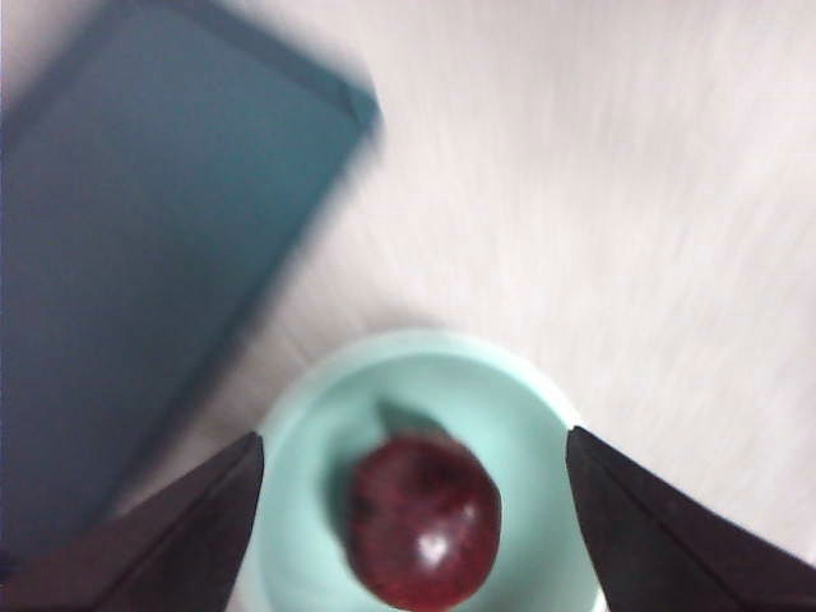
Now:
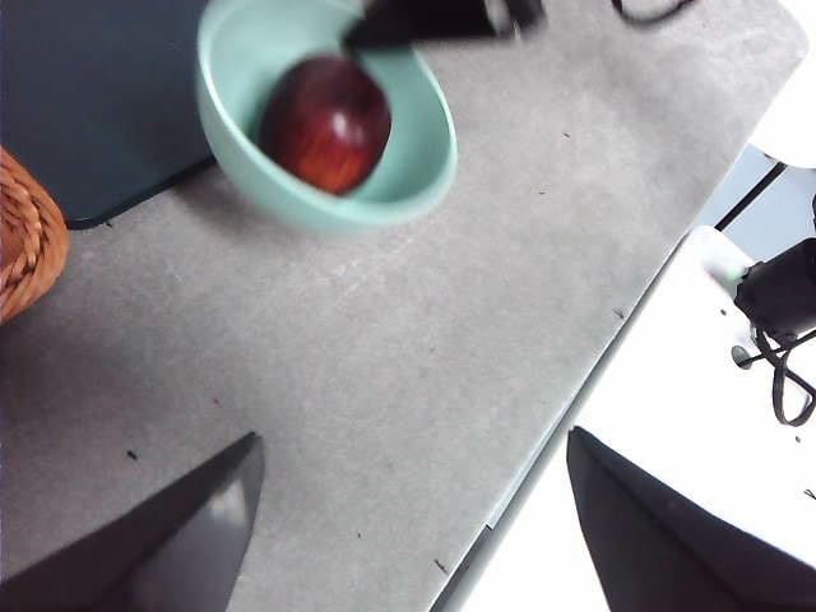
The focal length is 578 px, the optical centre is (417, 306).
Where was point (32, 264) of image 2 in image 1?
out of view
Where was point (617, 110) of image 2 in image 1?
[787, 25]
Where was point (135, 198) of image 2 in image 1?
[96, 515]
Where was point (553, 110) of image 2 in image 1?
[676, 77]
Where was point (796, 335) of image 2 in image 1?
out of view
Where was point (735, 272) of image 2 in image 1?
out of view
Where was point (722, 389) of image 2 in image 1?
out of view
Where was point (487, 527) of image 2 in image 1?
out of view
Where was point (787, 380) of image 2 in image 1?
out of view
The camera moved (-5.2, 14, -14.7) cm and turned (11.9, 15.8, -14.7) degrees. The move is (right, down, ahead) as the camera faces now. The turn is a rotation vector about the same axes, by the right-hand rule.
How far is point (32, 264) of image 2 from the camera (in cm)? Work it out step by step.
Match in image 1: out of view, so can't triangulate
Depth by eye ≈ 22.5 cm
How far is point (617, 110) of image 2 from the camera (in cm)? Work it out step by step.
Match in image 1: (787, 25)
Lens distortion: small
With the camera's turn undone = (787, 25) rotated by (-11.9, -15.8, 14.7) degrees = (612, 250)
Parallax in y = 250 - 110 = 140 px
Pixels from centre = 250 - 306 = -56 px
Depth = (focal length · move down - pixels from centre · move ahead) / parallax = (578 · 14 - (-56) · (-14.7)) / 140 = (8092 - 823.2) / 140 = 7268.8 / 140 = 51.9 cm
